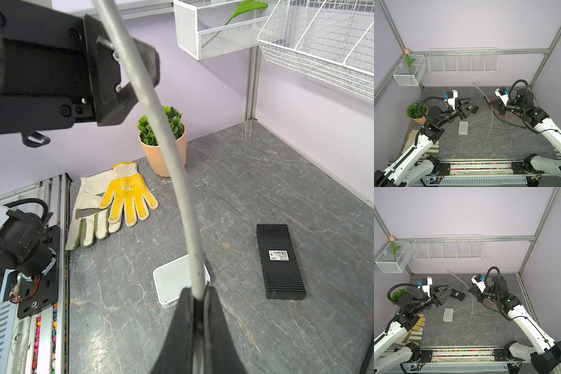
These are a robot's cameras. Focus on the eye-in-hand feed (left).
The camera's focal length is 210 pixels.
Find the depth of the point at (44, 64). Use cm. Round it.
14 cm from the camera.
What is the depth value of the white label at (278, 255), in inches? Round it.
Its depth is about 17 in.
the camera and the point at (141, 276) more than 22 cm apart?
Yes
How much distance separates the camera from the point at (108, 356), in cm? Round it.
Roughly 37 cm from the viewpoint.
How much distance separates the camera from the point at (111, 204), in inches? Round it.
That's 24 in.
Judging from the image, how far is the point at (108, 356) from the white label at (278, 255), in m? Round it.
Close to 0.35 m.
